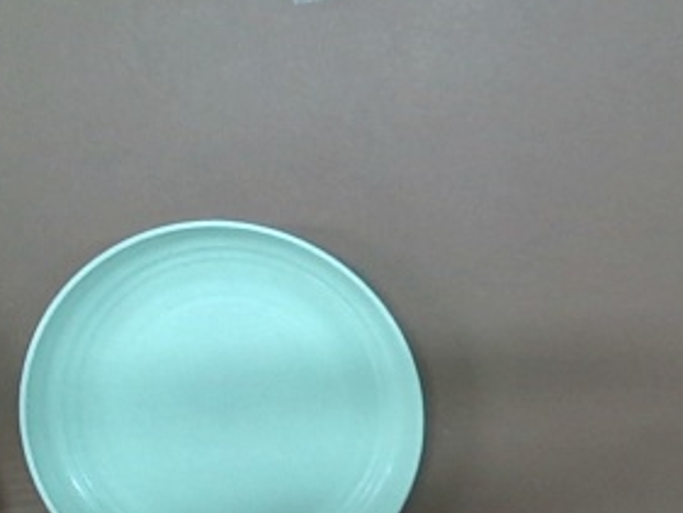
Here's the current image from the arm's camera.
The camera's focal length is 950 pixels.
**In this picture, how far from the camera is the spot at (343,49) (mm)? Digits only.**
470

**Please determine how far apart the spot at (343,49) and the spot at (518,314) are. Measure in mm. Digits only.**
157

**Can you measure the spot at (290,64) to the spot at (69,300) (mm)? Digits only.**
156

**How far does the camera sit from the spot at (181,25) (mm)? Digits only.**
472

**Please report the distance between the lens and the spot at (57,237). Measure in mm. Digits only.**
483

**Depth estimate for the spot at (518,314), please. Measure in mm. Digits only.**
477

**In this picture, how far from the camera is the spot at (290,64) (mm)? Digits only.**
471

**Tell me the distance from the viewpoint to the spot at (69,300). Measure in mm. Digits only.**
463

